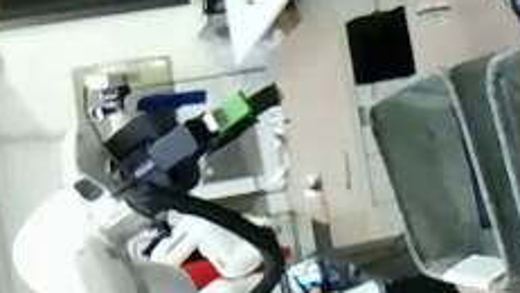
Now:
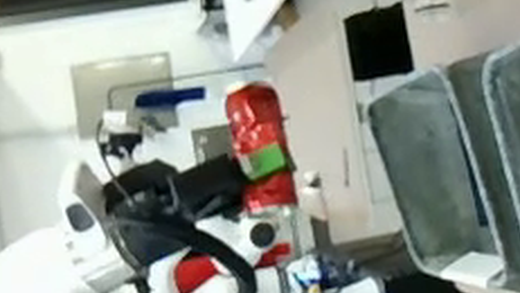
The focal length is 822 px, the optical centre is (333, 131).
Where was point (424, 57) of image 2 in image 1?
[426, 60]
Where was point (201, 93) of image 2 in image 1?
[202, 96]
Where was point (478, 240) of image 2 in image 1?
[480, 242]
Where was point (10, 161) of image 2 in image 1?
[11, 163]
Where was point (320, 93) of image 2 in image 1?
[322, 96]
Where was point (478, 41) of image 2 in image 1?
[481, 44]
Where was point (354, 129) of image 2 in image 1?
[356, 132]
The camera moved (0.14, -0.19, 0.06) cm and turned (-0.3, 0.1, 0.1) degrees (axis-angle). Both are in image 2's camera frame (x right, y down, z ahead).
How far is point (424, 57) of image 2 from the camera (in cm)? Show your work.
Match in image 1: (426, 60)
Lens distortion: small
Corrected for the turn = (426, 60) rotated by (0.3, -0.1, -0.1) degrees = (424, 56)
Disparity in y = 56 - 57 = -1 px, too small to triangulate
Depth by eye ≈ 111.5 cm
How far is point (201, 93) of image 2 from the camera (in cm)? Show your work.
Match in image 1: (202, 96)
Lens distortion: small
Corrected for the turn = (202, 96) rotated by (0.3, -0.1, -0.1) degrees = (200, 92)
Disparity in x = 200 - 201 = -1 px, too small to triangulate
Depth by eye ≈ 546.5 cm
